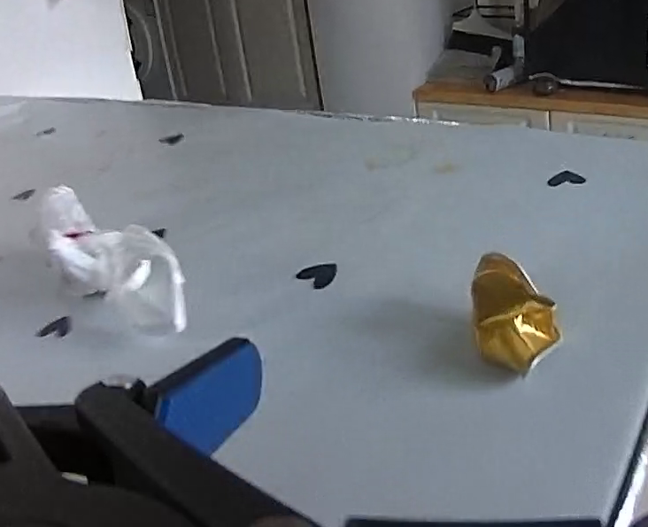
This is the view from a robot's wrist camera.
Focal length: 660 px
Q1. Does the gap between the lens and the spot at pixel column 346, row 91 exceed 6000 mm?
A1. No.

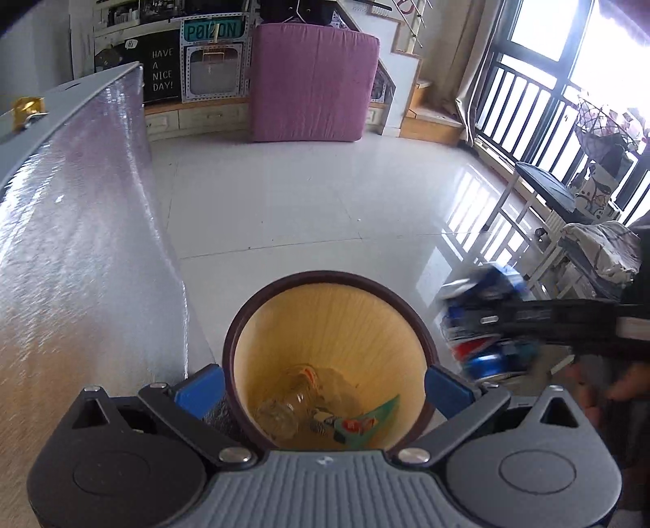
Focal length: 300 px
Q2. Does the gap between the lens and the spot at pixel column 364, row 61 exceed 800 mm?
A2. Yes.

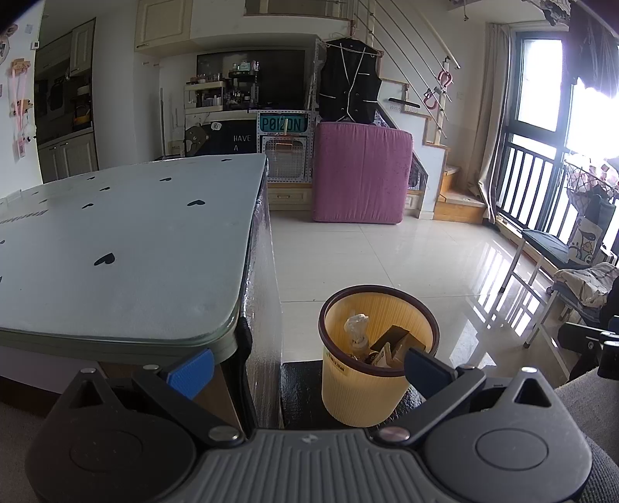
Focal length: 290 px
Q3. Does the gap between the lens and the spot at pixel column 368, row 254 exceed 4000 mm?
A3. No.

